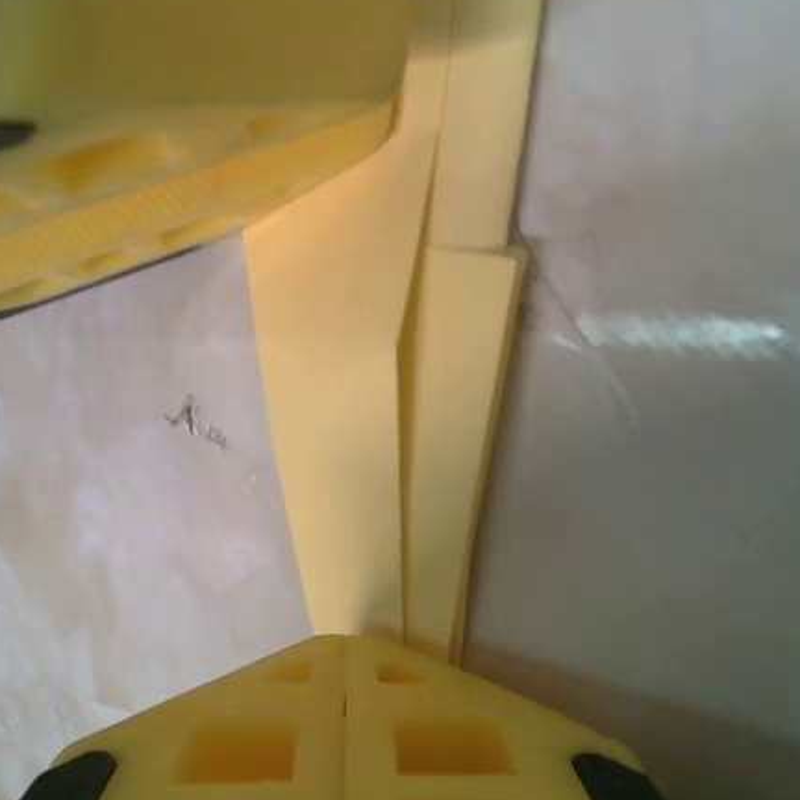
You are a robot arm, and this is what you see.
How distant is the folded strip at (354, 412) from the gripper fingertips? 34 millimeters
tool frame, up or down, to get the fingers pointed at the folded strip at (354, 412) up
